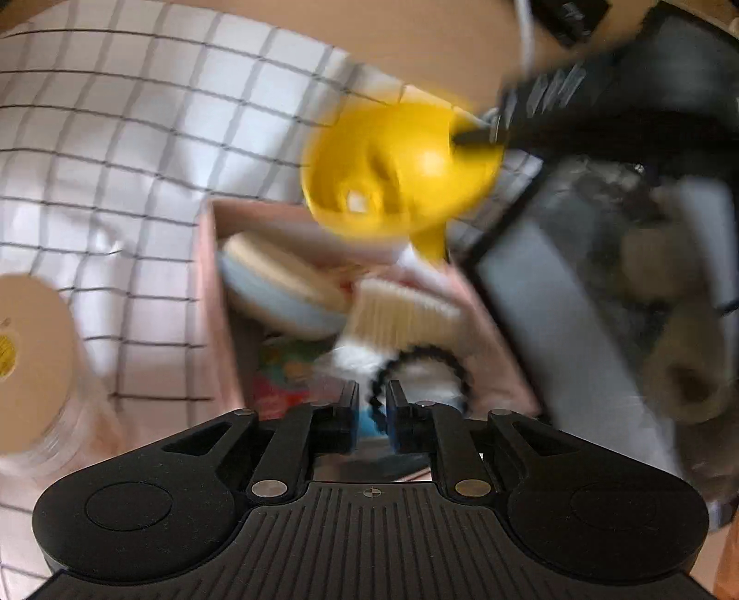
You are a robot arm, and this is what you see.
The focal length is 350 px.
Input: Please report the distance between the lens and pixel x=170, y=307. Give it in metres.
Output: Roughly 0.215 metres.
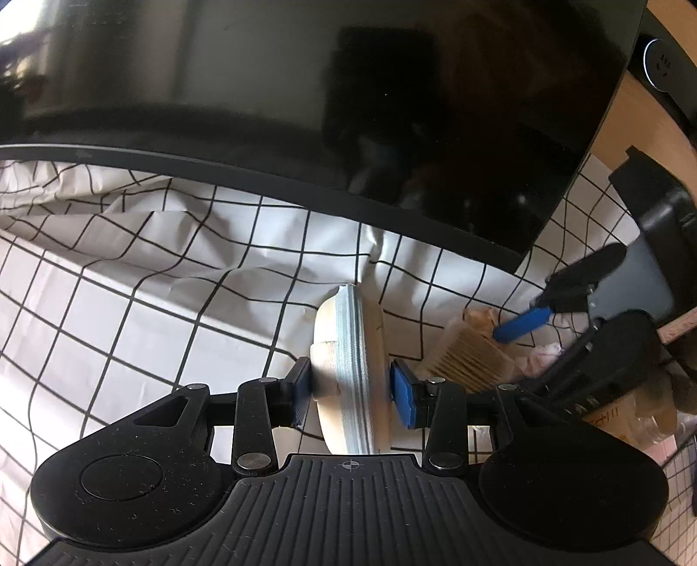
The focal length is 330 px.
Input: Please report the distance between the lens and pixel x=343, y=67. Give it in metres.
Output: Roughly 0.148 metres.
